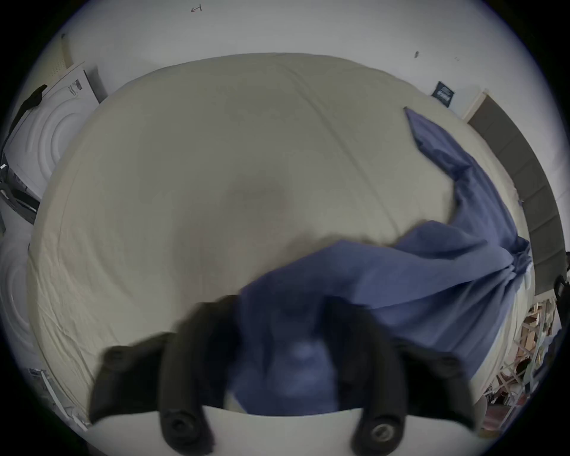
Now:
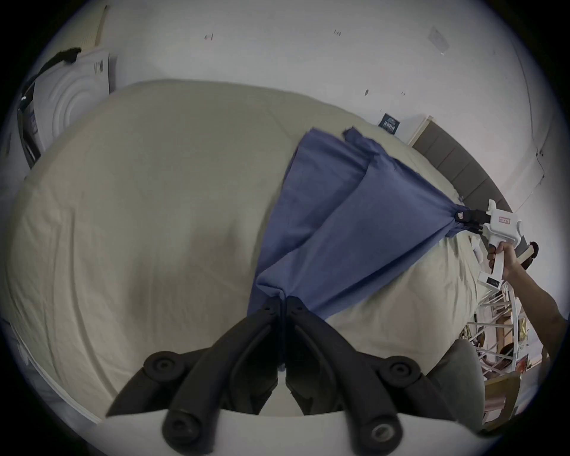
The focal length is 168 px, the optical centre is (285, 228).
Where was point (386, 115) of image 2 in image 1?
[439, 83]
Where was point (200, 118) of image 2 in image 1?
[179, 146]
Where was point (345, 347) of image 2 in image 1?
on the gripper
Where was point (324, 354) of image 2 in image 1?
on the gripper
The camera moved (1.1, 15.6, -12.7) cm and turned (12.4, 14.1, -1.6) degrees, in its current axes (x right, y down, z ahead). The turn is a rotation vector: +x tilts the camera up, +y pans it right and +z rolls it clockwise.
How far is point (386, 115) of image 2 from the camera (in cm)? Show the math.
In image 1: (439, 83)
Lens distortion: too large to triangulate
Depth ≈ 89.6 cm
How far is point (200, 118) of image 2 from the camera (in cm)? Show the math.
In image 1: (179, 146)
Lens distortion: too large to triangulate
Depth ≈ 27.2 cm
